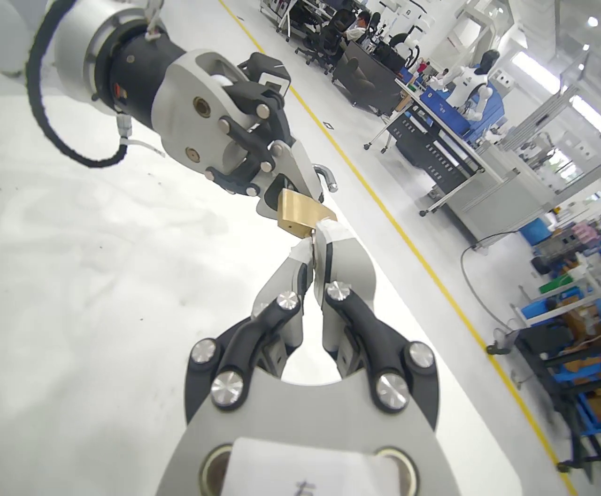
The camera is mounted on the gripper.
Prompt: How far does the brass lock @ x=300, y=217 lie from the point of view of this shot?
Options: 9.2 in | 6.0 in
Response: 6.0 in

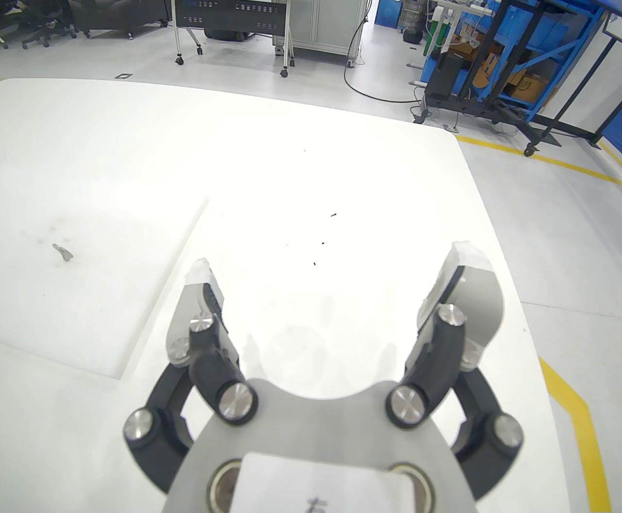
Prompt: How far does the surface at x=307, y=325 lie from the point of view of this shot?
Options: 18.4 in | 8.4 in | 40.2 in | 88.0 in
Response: 8.4 in

